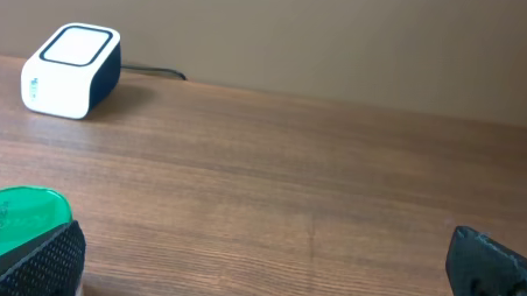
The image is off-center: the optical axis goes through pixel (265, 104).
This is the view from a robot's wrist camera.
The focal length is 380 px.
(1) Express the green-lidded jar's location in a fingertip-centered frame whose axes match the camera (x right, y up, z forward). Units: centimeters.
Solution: (-14.7, -2.9, 12.7)
